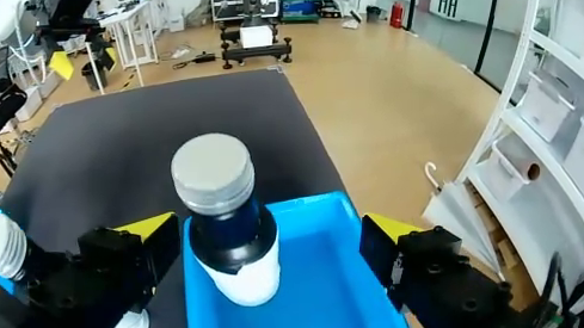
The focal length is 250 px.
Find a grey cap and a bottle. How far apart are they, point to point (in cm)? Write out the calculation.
Grey cap: at (211, 167), depth ≈ 11.4 cm
Bottle: at (232, 229), depth ≈ 12.9 cm
Difference across the image ≈ 3.7 cm
Depth difference = 12.9 - 11.4 = 1.5 cm
Straight-line distance = √(difference across the image² + depth difference²) = √(3.7² + 1.5²) = 4.0 cm
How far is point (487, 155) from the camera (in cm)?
107.1
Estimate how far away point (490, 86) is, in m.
2.242
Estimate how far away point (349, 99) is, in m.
1.951
